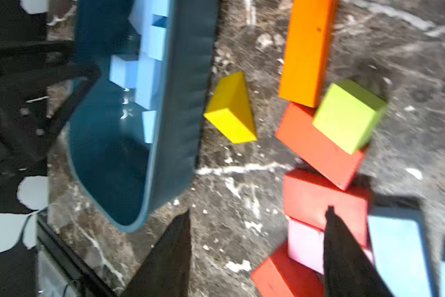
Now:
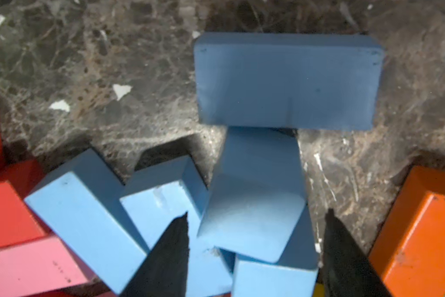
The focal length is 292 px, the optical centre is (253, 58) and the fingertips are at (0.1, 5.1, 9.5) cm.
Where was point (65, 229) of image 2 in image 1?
[381, 252]
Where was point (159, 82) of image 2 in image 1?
out of view
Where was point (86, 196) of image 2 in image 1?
[415, 243]
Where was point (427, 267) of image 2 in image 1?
out of view
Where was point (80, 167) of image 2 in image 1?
[419, 221]
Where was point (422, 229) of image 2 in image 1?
out of view
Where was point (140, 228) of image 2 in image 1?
[442, 293]
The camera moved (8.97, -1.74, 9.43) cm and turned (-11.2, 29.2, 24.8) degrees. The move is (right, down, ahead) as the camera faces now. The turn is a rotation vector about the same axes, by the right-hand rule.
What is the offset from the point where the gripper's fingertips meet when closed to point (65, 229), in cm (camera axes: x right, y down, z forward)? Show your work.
Match in image 1: (381, 252)
Lens distortion: small
Without the rotation = (381, 252) rotated by (11.2, -29.2, -24.8) degrees = (269, 134)
Shift in x = 269 - 65 = 204 px
Pixels from centre = 269 - 253 = 16 px
Depth = (focal length * move right - pixels from centre * move ahead) / shift = (292 * 8.97 - 16 * 9.43) / 204 = (2619.24 - 150.88) / 204 = 2468.36 / 204 = 12.1 cm
Right of the camera: about -7.8 cm
Down from the camera: about 6.6 cm
From the fingertips = (right, down, depth) - fingertips = (-7.8, 6.6, 12.1) - (0.1, 5.1, 9.5) = (-7.9, 1.5, 2.6) cm
If I closed now, would that point be between the fingertips? no
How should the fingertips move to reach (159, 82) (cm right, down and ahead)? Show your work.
Match in image 1: out of view, so can't triangulate
Estimated depth: about 11.5 cm
Right of the camera = (x - centre x) * depth / focal length = (159 - 253) * 11.5 / 292 = -3.7 cm
Down from the camera = (y - centre y) * depth / focal length = (82 - 58) * 11.5 / 292 = 0.9 cm
From the fingertips = (right, down, depth) - fingertips = (-3.7, 0.9, 11.5) - (0.1, 5.1, 9.5) = (-3.8, -4.2, 2.0) cm
If I closed now, would that point be between the fingertips? no
